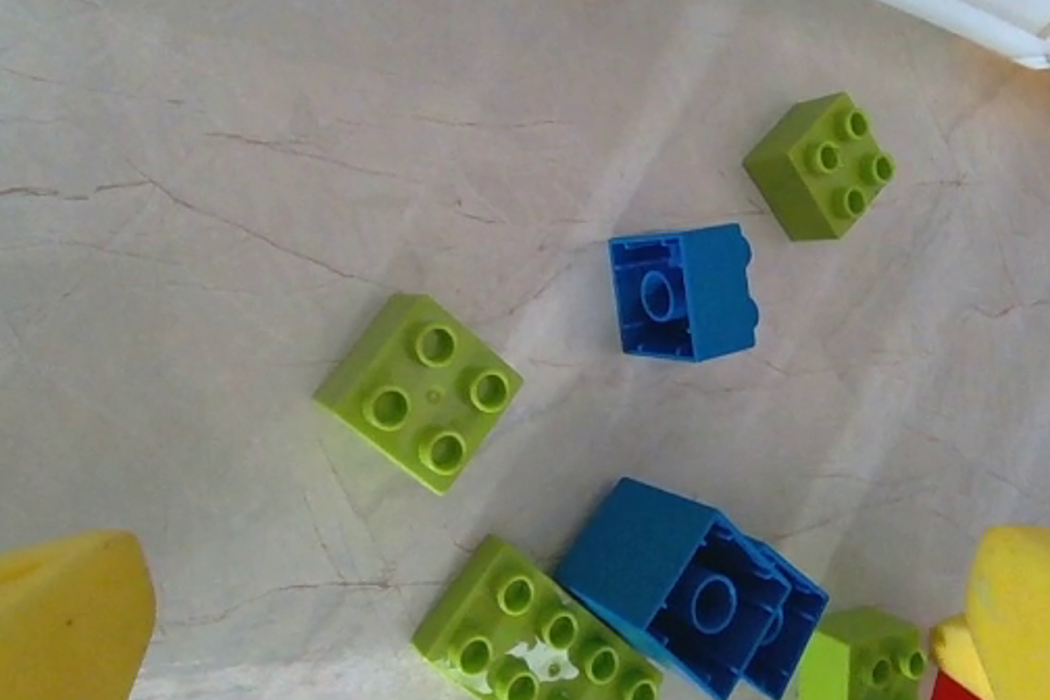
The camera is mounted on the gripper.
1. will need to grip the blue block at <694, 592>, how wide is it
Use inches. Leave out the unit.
1.3
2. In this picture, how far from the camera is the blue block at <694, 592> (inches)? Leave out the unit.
7.1
